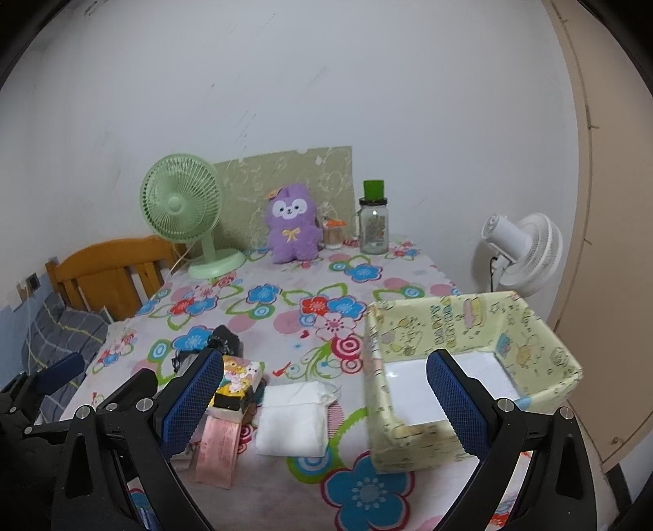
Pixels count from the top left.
the yellow paper box at (473, 326) depth value	10.7 in
distance from the white padded pouch at (292, 420) to the yellow paper box at (473, 326)	9.4 in
range to the spot at pixel (259, 294)	20.4 in
measured depth of the white padded pouch at (292, 420)	9.0 in
the spot at pixel (263, 423) vs the spot at pixel (415, 432) farther	the spot at pixel (263, 423)
